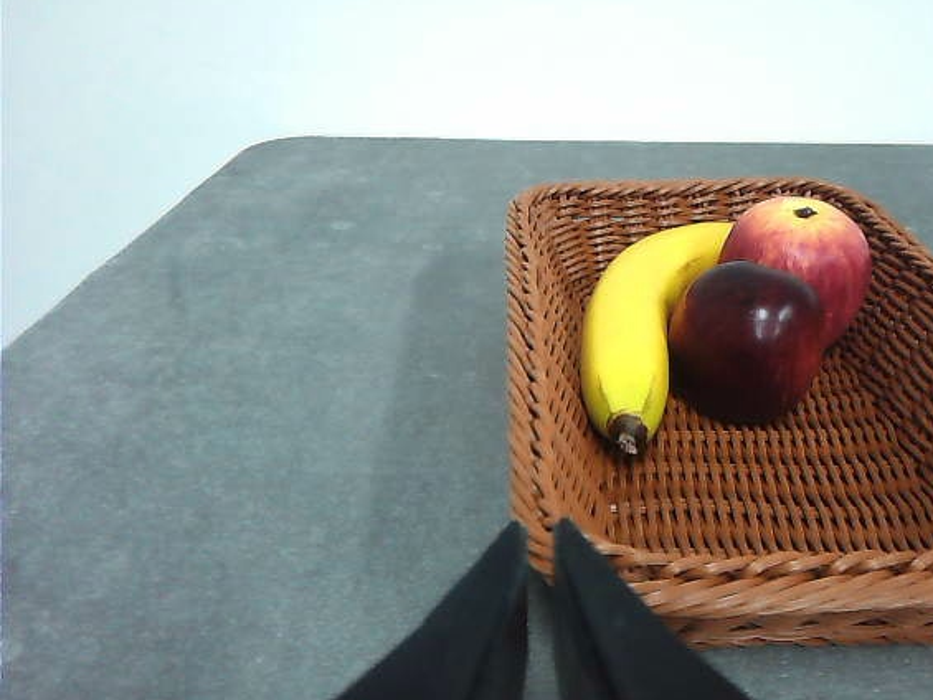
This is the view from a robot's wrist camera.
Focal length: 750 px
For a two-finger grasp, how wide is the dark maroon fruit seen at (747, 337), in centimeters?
6.2 centimeters
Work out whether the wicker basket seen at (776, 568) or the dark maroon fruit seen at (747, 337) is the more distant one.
the dark maroon fruit
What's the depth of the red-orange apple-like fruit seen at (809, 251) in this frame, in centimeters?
33.1 centimeters
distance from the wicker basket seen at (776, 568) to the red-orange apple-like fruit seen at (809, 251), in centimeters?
18.3 centimeters
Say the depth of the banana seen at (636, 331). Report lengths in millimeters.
315 millimeters
